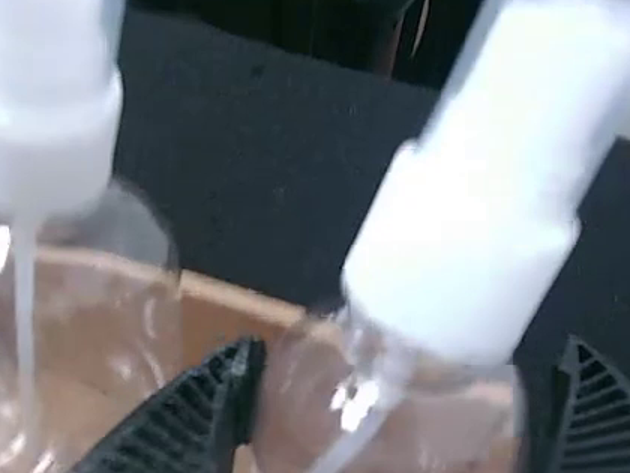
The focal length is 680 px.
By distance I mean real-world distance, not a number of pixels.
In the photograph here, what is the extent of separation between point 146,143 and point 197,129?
0.021m

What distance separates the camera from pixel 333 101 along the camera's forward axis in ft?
0.981

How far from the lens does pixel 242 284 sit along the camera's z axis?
227mm

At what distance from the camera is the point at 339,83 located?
30.9 cm

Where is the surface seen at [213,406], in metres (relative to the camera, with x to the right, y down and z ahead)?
(-0.015, 0.026, 0.103)

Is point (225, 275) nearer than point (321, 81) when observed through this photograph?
Yes

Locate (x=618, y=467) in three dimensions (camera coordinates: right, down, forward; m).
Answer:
(0.040, 0.030, 0.089)

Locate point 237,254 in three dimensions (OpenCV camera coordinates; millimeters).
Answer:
(-27, 6, 236)

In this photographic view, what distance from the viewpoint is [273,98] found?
0.296 m

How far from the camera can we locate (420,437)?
4.02 inches

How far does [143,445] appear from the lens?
96mm

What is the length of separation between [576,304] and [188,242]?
0.145 meters

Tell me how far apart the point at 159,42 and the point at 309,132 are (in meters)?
0.090

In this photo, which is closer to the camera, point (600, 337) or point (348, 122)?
point (600, 337)

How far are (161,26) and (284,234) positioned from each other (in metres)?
0.143

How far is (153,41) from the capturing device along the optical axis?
0.317m

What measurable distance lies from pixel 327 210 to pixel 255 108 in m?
0.064

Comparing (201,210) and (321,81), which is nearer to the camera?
(201,210)

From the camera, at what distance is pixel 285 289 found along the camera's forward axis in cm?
22.7

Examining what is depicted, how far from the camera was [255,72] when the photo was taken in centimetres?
30.7

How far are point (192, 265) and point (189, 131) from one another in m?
0.068
